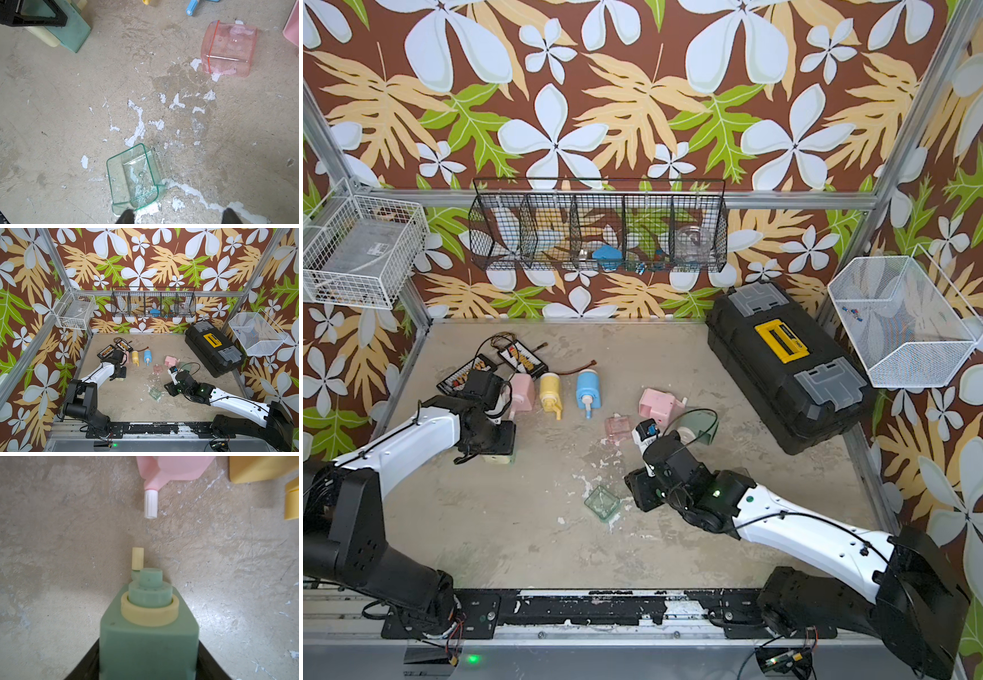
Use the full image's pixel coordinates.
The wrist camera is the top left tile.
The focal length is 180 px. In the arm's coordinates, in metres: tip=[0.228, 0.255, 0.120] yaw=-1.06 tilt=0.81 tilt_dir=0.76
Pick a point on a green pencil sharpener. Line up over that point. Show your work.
Green pencil sharpener: pixel (73, 35)
Where the gripper would land: (201, 199)
Offset right in the picture ≈ -0.196 m
Offset up in the picture ≈ 0.225 m
Picture right, in the arm's axes = (cos(yaw), sin(yaw)) = (cos(-1.06), sin(-1.06)) = (0.489, -0.872)
Picture up, in the arm's axes = (-sin(yaw), cos(yaw)) = (0.872, 0.489)
Move = offset right * picture right + offset up * picture up = -0.196 * (0.489, -0.872) + 0.225 * (0.872, 0.489) = (0.100, 0.281) m
Goal = tip + move = (0.228, 0.255) + (0.100, 0.281) = (0.328, 0.536) m
Distance to move = sqrt(0.100^2 + 0.281^2) = 0.298 m
Lined up already (within 0.02 m)? 0.298 >= 0.02, so no
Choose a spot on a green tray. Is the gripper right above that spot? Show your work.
Green tray: pixel (134, 176)
Where the gripper would land: (201, 199)
Offset right in the picture ≈ -0.084 m
Offset up in the picture ≈ 0.023 m
Picture right, in the arm's axes = (cos(yaw), sin(yaw)) = (cos(-1.06), sin(-1.06)) = (0.489, -0.872)
Picture up, in the arm's axes = (-sin(yaw), cos(yaw)) = (0.872, 0.489)
Move = offset right * picture right + offset up * picture up = -0.084 * (0.489, -0.872) + 0.023 * (0.872, 0.489) = (-0.021, 0.084) m
Goal = tip + move = (0.228, 0.255) + (-0.021, 0.084) = (0.207, 0.339) m
Distance to move = sqrt((-0.021)^2 + 0.084^2) = 0.087 m
Lined up (within 0.02 m)? 0.087 >= 0.02, so no
